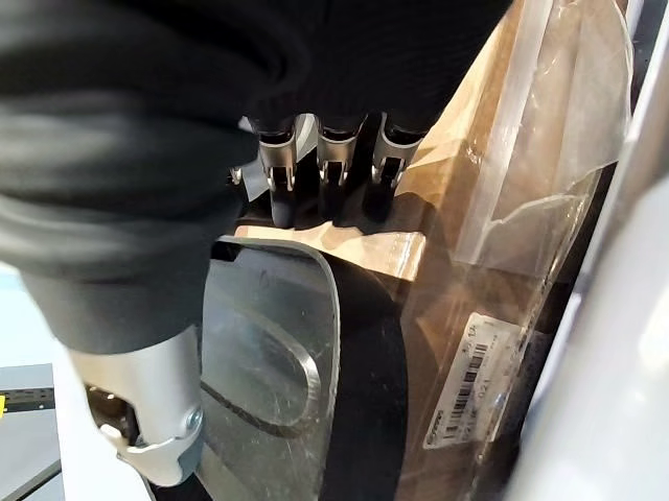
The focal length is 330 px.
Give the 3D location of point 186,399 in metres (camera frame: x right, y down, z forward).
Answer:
(-0.029, 0.029, 0.073)

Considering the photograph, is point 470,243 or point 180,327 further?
point 470,243

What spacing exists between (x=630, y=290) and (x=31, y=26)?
192mm

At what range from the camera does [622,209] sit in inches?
5.70

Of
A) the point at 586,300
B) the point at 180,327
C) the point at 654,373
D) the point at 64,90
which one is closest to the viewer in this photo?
the point at 64,90

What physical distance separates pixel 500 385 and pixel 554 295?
0.167 feet

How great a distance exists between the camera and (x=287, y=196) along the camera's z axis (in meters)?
0.15

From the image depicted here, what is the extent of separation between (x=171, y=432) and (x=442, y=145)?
127 mm

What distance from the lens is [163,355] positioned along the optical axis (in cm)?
6.4

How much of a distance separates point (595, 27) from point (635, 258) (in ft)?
0.30

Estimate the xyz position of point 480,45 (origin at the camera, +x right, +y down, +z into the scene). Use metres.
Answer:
(0.031, -0.042, 0.062)

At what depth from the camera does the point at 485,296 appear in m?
0.14

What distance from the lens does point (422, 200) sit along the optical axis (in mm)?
128

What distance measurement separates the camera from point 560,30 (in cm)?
11.7

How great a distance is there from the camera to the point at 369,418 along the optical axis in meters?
0.10

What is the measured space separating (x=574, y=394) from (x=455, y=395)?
0.06m

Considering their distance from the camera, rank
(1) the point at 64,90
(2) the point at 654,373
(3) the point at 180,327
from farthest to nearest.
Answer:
(2) the point at 654,373
(3) the point at 180,327
(1) the point at 64,90

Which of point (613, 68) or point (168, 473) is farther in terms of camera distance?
point (613, 68)

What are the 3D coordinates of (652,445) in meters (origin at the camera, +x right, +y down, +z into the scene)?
(0.122, 0.065, 0.118)

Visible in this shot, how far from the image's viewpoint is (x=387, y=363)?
0.347 feet

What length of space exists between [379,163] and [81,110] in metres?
0.10

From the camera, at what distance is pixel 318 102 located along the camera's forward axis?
72mm
